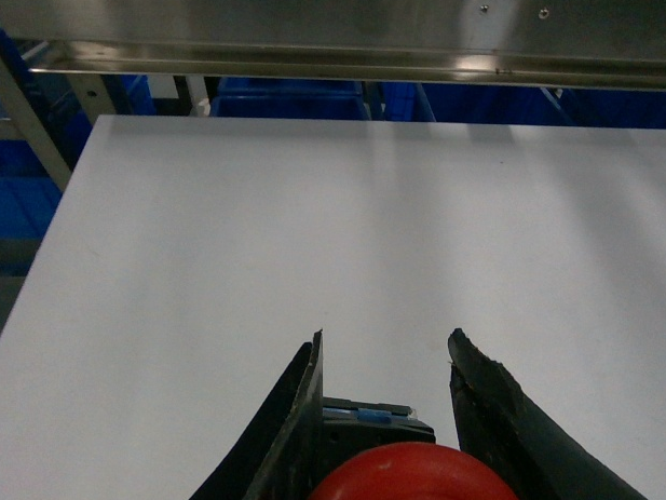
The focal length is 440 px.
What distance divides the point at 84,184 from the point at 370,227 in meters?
0.298

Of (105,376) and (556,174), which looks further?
(556,174)

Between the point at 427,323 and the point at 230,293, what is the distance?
0.175 metres

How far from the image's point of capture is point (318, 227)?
43.6 centimetres

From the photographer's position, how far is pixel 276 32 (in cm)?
39.7

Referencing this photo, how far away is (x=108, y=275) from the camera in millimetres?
394

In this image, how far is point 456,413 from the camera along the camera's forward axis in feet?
0.304

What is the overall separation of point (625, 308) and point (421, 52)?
31.0 centimetres

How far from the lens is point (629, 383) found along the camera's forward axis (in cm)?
35.1

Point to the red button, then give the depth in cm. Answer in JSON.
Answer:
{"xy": [413, 482], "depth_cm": 6.1}

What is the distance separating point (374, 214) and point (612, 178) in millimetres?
296

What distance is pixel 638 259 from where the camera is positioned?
0.434 m

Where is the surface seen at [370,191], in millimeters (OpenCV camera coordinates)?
(40, -62, 468)

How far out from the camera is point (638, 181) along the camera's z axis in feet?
1.659

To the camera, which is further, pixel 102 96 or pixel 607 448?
pixel 102 96

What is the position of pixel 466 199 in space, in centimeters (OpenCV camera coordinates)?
(14.5, -5.5, 47.1)

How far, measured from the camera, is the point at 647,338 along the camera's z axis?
37.8 centimetres

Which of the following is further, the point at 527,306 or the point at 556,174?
the point at 556,174
